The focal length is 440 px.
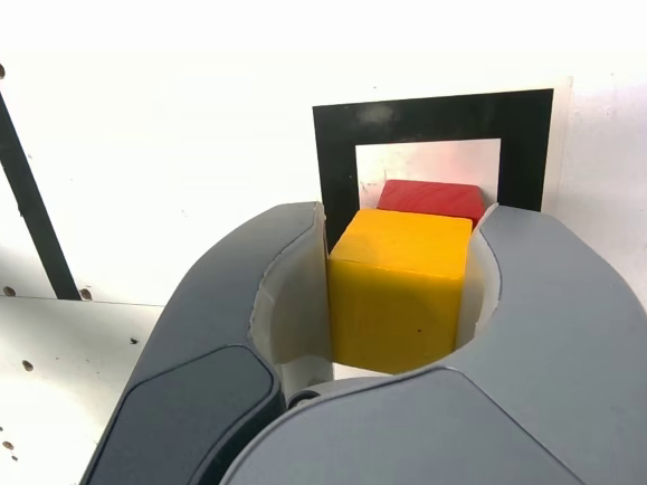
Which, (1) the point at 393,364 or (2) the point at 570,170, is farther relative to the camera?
(2) the point at 570,170

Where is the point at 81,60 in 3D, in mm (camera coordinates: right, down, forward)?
(-119, -89, 212)

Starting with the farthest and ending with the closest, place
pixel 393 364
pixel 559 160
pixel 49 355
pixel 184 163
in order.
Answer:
1. pixel 49 355
2. pixel 184 163
3. pixel 559 160
4. pixel 393 364

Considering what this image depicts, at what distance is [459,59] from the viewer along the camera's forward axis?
6.83 inches

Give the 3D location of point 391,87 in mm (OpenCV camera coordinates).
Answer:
(29, -65, 184)

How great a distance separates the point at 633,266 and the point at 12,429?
465 millimetres

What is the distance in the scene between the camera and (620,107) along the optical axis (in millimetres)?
167

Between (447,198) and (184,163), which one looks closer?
(447,198)

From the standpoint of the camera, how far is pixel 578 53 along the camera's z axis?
16.3cm

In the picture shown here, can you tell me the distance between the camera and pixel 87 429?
341mm

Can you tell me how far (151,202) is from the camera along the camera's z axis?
9.30 inches

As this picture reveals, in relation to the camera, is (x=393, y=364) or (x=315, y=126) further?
(x=315, y=126)

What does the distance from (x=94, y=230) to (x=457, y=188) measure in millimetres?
204

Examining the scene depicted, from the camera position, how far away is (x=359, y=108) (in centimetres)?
19.1

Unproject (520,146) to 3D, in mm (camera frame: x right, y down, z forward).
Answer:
(82, -40, 181)

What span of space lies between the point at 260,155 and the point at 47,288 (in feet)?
0.60

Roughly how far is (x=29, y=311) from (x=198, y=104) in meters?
0.20

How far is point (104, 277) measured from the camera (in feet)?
0.88

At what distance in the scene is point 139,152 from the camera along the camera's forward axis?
22.5 centimetres

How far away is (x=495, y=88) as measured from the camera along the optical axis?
174mm

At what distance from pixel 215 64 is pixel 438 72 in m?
0.10

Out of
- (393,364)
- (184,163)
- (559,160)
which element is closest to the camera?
(393,364)

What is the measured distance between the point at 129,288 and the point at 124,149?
0.09 m
